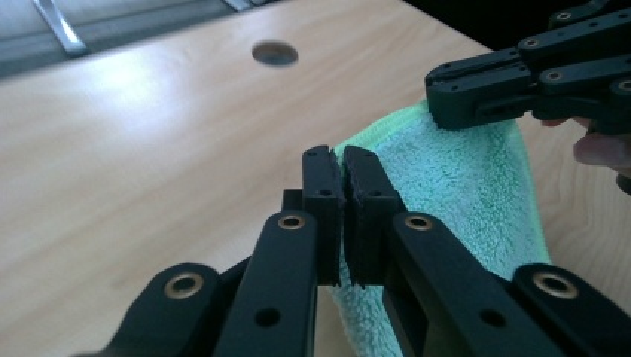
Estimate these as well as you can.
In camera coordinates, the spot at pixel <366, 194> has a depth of eighty-two millimetres.
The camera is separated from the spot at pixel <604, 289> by two hundred twenty-seven millimetres.
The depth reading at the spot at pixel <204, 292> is fifty-eight millimetres.
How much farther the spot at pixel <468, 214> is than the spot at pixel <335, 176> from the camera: forty millimetres.
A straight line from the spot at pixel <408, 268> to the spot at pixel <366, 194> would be twenty-three millimetres long.
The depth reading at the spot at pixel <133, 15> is one thousand four hundred eighty-four millimetres.
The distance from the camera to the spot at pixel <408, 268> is sixty-four millimetres.
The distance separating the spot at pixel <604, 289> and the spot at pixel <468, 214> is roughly one hundred eighty millimetres.
